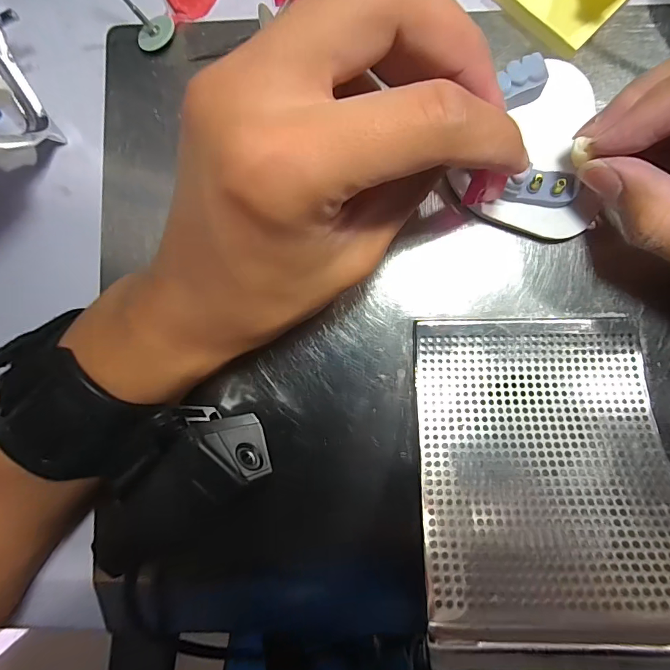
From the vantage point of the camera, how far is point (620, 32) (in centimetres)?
15.9

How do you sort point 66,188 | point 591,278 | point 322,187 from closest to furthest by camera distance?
point 322,187, point 591,278, point 66,188

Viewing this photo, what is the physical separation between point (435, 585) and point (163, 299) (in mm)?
132

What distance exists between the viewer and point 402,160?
3.69 inches

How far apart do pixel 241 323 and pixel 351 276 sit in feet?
0.131

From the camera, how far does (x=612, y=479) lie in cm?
14.9

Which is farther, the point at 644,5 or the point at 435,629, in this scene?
the point at 644,5

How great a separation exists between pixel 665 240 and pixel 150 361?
0.593ft

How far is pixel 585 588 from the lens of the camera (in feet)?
0.428

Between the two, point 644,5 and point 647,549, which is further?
point 644,5

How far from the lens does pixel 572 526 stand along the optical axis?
14.3cm

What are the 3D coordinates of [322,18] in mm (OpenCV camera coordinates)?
(-3, -75, 88)

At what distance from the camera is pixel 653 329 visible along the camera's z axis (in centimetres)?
16.6

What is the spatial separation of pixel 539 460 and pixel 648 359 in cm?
7.3

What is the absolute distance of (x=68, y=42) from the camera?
0.204 metres

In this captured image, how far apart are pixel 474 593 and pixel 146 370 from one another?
13.3cm

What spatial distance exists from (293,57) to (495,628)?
0.566ft

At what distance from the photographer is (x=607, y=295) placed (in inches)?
6.58

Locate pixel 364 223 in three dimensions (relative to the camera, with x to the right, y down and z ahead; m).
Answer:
(0.011, -0.038, 0.130)

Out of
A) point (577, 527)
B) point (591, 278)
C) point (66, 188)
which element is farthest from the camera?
point (66, 188)

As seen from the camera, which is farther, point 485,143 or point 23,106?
point 23,106

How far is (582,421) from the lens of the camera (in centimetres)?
15.9

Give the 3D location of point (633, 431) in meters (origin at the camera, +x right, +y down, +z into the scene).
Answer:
(0.124, 0.039, 0.155)
